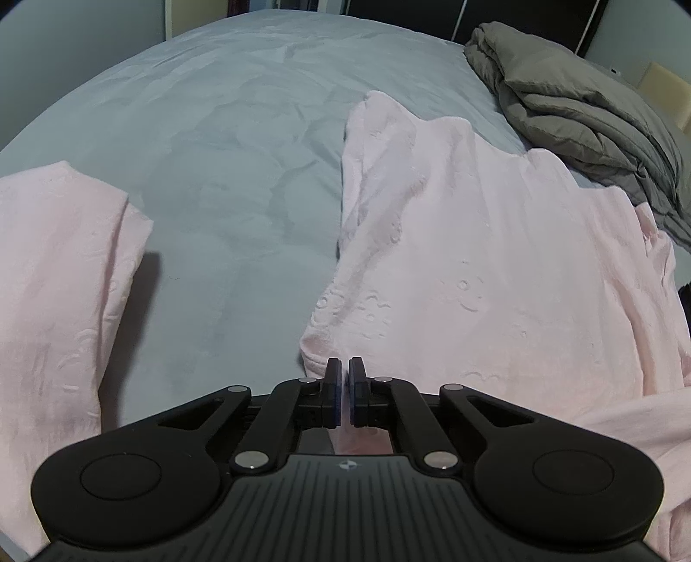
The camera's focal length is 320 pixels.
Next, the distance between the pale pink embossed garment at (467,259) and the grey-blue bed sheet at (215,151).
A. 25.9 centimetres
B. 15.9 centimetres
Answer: A. 25.9 centimetres
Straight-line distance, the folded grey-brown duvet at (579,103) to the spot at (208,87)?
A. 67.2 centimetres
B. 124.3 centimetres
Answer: A. 67.2 centimetres
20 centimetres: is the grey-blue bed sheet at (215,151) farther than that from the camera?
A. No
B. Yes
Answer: B. Yes
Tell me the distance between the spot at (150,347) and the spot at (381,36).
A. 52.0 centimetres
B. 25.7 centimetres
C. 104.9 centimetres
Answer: C. 104.9 centimetres
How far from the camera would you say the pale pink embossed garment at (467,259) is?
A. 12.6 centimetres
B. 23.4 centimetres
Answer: B. 23.4 centimetres
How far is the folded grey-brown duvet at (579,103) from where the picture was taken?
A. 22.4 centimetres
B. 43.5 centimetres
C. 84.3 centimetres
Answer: B. 43.5 centimetres
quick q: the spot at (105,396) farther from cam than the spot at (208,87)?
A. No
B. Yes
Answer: A. No
